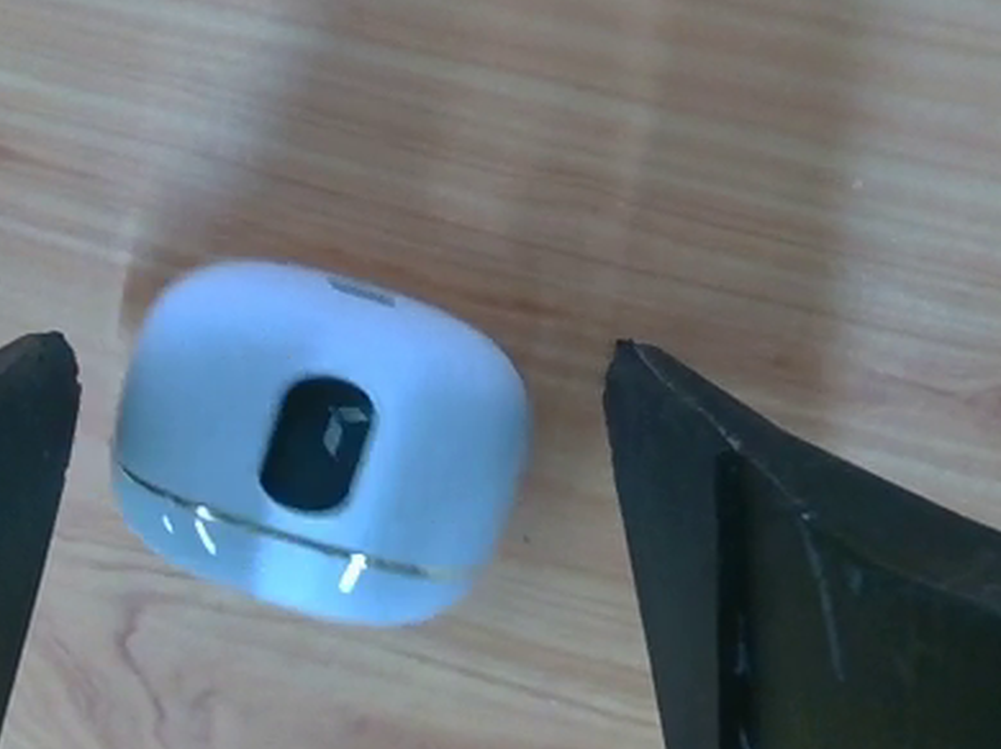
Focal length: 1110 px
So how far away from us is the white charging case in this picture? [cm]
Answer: 13.6
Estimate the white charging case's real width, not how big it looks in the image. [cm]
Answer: 5.2
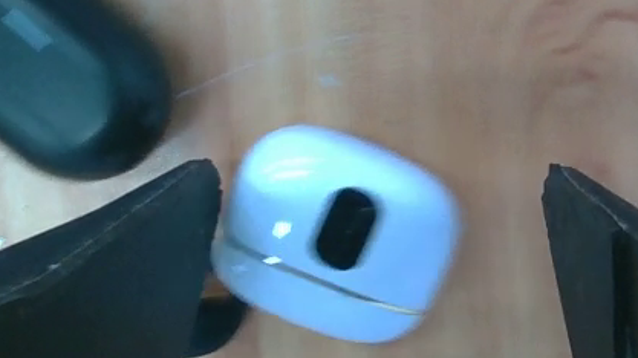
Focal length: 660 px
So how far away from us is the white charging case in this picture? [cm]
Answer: 14.4
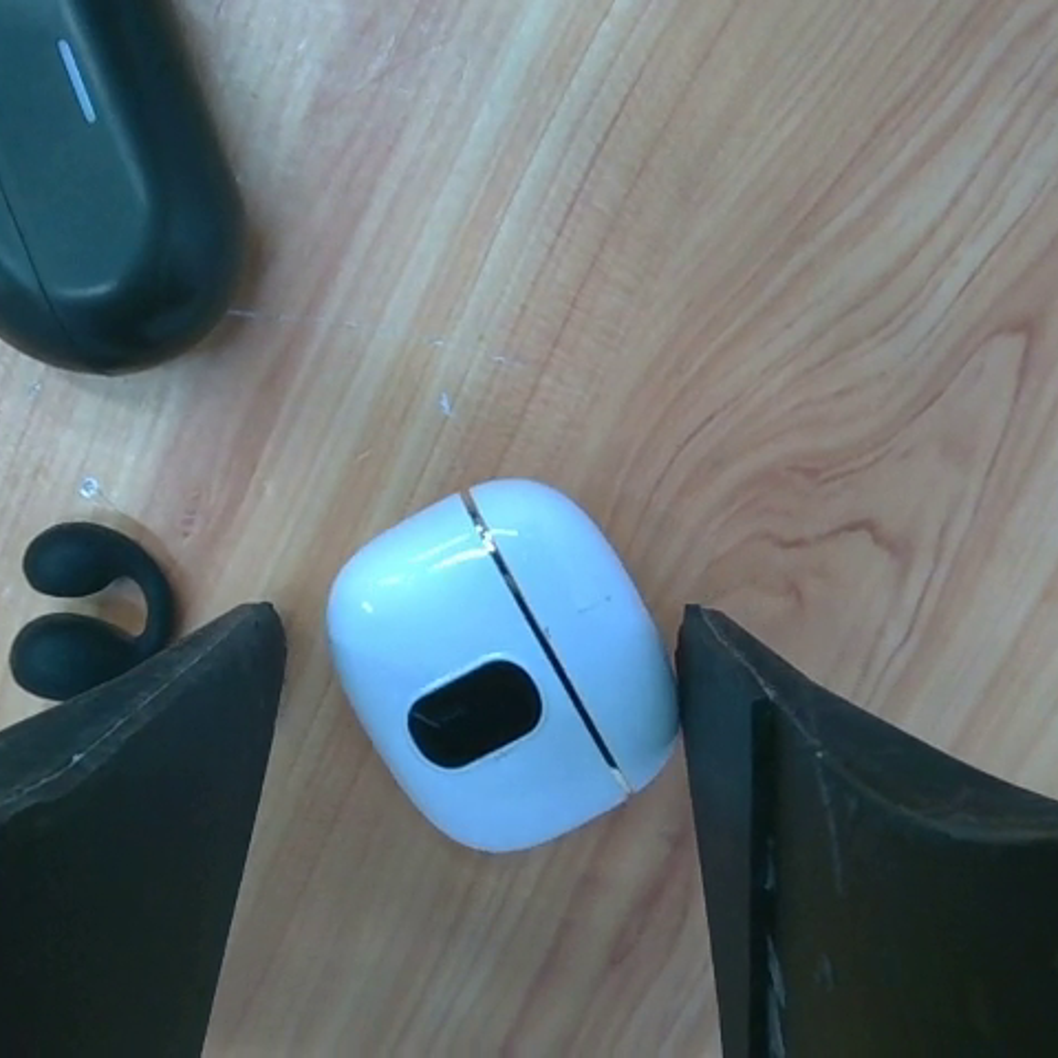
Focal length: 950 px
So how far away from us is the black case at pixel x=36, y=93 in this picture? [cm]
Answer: 11.5
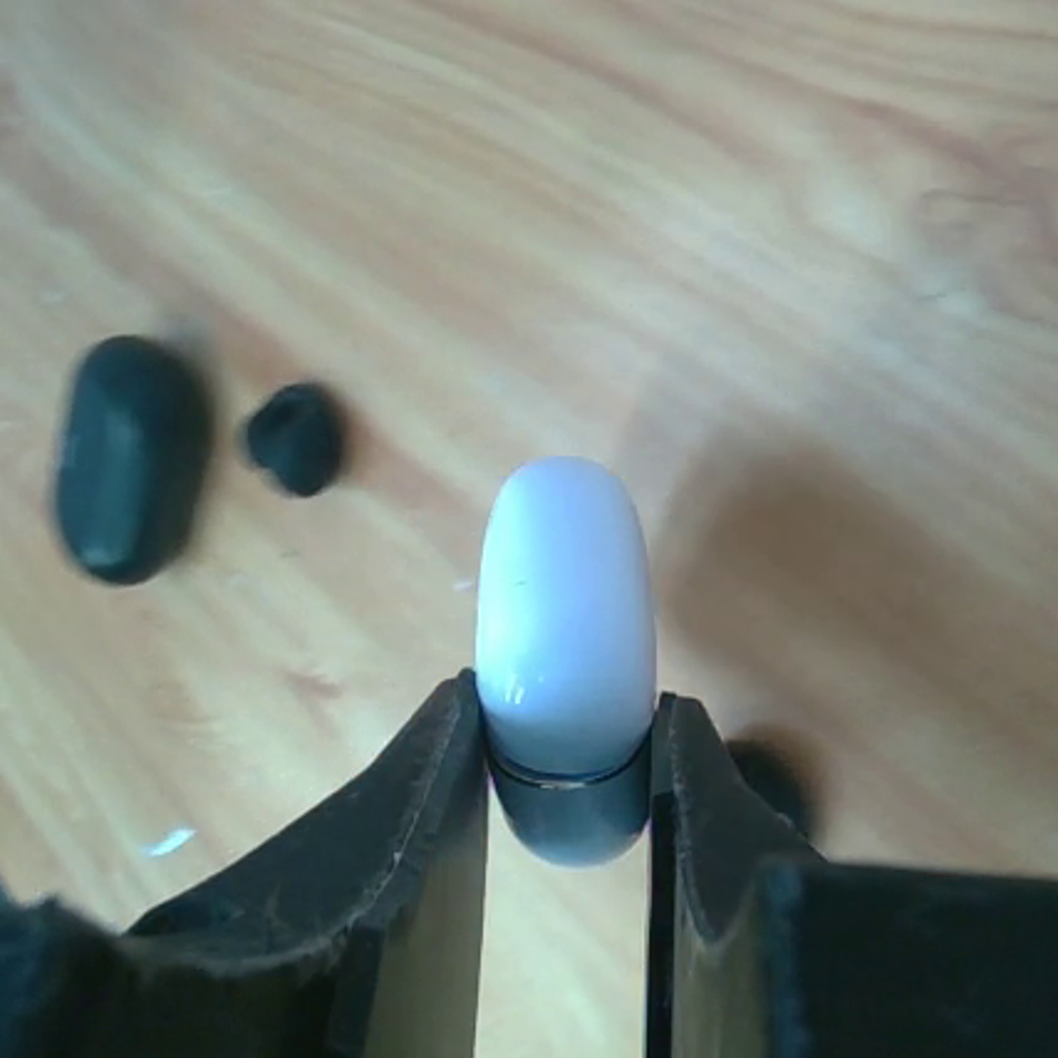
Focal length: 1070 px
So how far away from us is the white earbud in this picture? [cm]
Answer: 12.7
